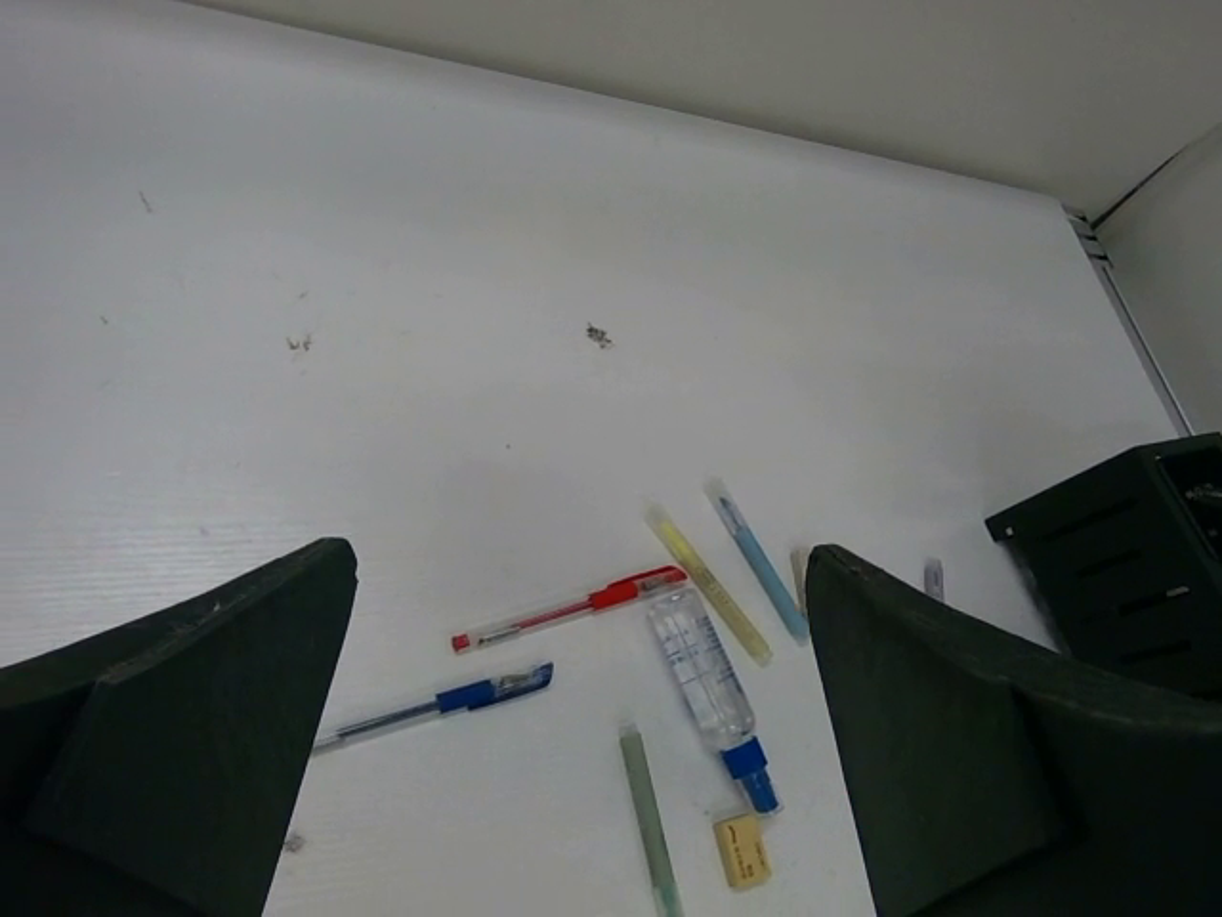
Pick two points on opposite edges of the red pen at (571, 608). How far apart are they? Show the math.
Real span ≈ 14.9 cm
Opposite edges: (452, 648), (684, 571)
Span in the image = sqrt((684 - 452)^2 + (648 - 571)^2) = 244 px
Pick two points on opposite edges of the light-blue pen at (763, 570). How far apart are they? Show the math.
Real span ≈ 12.0 cm
Opposite edges: (709, 482), (806, 639)
Span in the image = sqrt((806 - 709)^2 + (639 - 482)^2) = 185 px
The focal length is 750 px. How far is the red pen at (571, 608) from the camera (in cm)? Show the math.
Distance = focal length * real span / span in the image = 750 * 14.9 / 244 = 45.8 cm
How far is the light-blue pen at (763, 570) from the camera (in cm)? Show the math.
Distance = focal length * real span / span in the image = 750 * 12.0 / 185 = 48.6 cm
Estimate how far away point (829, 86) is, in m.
0.682
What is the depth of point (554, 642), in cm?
42.4
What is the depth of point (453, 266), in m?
0.516
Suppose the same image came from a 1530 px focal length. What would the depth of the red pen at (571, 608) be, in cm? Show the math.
Distance = focal length * real span / span in the image = 1530 * 14.9 / 244 = 93.4 cm
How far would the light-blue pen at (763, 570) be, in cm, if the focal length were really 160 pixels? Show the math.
Distance = focal length * real span / span in the image = 160 * 12.0 / 185 = 10.4 cm
